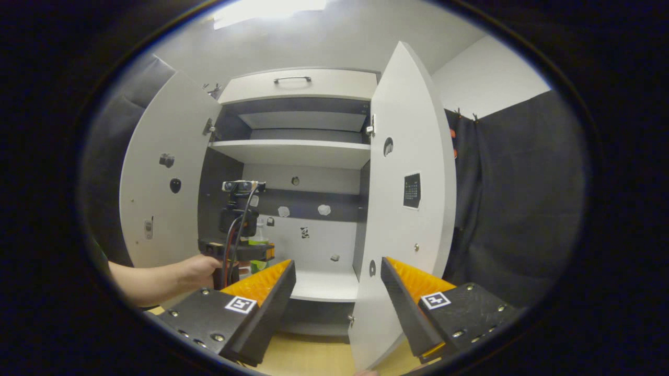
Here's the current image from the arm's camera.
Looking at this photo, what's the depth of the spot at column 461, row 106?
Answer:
87.0 cm.
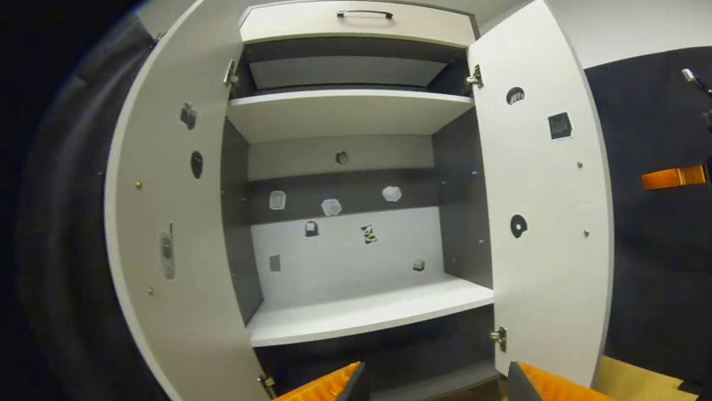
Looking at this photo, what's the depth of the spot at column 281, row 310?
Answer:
55.4 cm.
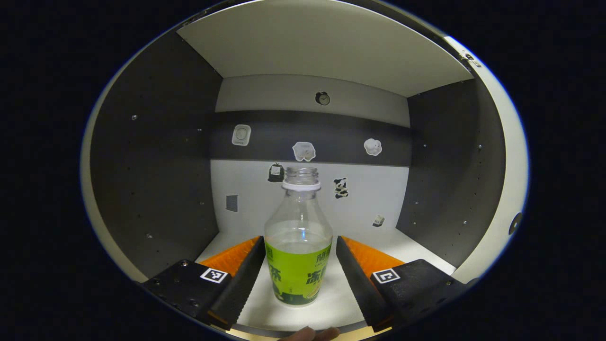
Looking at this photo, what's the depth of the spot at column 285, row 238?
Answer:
10.5 cm.
